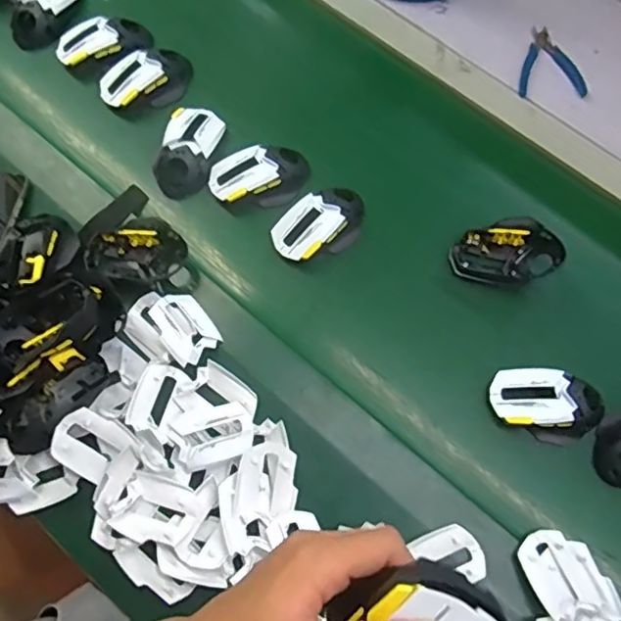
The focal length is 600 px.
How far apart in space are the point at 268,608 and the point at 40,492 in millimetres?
423

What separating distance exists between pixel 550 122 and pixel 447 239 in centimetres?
20.7

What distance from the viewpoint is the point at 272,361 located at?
660mm

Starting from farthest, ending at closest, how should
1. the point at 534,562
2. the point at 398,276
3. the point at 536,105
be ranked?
the point at 536,105 → the point at 398,276 → the point at 534,562

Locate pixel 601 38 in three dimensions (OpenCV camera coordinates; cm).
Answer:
(38.2, -35.7, 79.0)

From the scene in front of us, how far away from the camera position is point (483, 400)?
637 mm

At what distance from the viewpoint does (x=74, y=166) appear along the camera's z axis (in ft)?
2.389

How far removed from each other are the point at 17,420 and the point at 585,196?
0.692 metres

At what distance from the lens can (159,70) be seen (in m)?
0.747

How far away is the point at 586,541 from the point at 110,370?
518mm

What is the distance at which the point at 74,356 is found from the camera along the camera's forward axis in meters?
0.634

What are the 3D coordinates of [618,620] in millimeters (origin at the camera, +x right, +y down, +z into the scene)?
(279, 281, 545)

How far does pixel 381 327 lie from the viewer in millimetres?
672

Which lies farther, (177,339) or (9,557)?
(9,557)

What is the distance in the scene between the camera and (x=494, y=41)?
0.800m

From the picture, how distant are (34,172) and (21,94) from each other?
0.403 ft

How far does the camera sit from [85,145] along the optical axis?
2.441ft

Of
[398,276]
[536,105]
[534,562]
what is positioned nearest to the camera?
[534,562]

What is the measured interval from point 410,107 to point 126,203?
0.395 m

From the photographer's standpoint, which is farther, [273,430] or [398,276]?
[398,276]

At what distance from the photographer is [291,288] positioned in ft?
2.263

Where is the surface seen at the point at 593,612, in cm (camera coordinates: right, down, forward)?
(25.7, 27.5, 54.7)

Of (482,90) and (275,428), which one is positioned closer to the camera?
(275,428)
